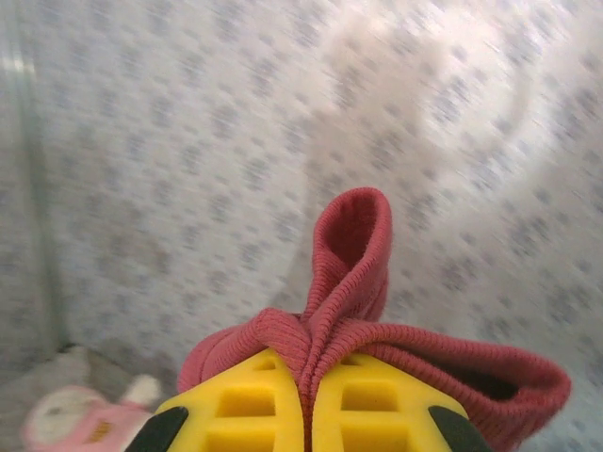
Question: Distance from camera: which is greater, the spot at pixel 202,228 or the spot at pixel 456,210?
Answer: The spot at pixel 202,228.

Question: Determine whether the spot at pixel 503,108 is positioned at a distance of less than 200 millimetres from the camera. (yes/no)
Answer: No.

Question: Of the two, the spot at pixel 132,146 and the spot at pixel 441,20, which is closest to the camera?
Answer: The spot at pixel 441,20.

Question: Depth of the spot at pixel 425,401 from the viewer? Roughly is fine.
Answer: 64 millimetres.

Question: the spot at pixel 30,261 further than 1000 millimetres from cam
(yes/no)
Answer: No.

